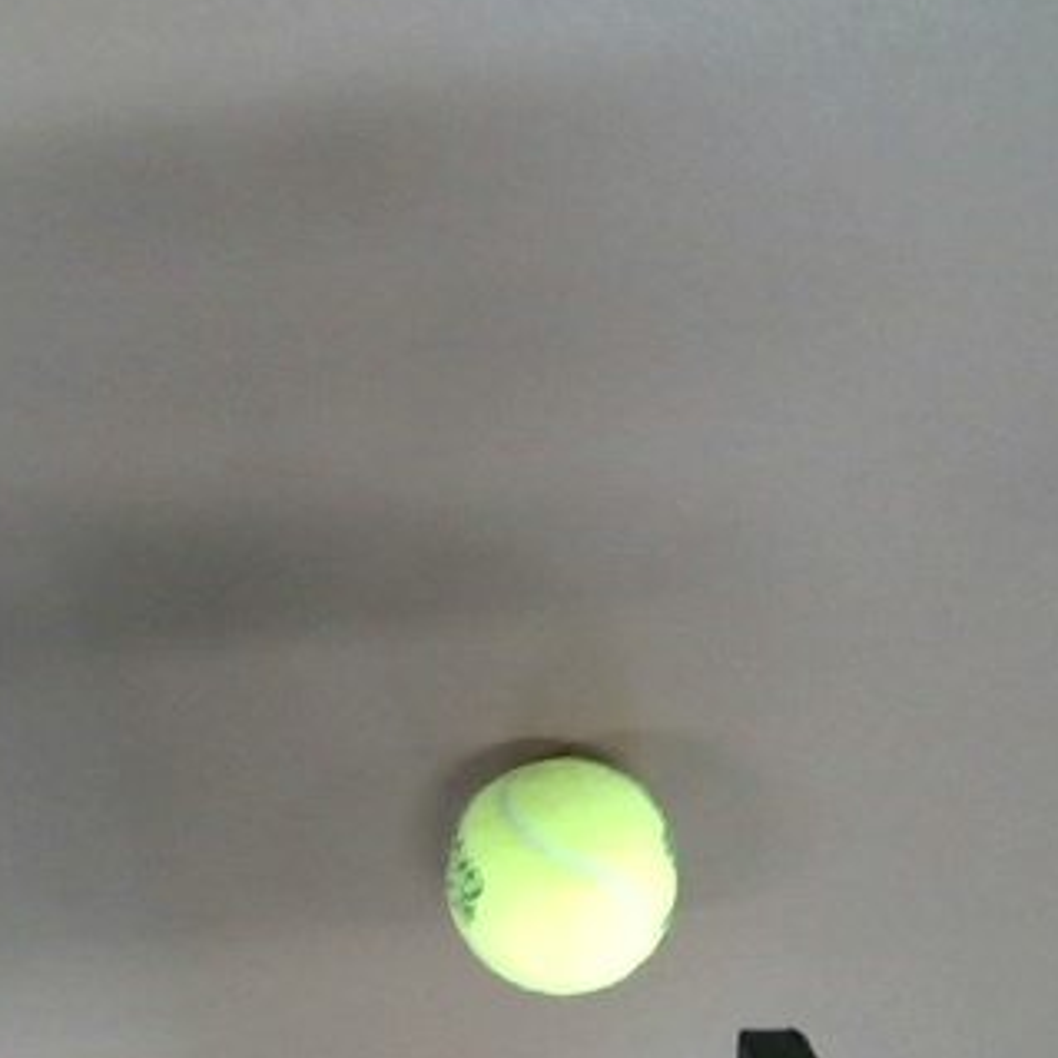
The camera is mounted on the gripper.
From this photo, how wide is the ball? Round it. Say it as you would aloud. -> Seven centimetres
Find the distance between the ball and the camera. Round it. Say it as you would aloud. -> Thirty-five centimetres
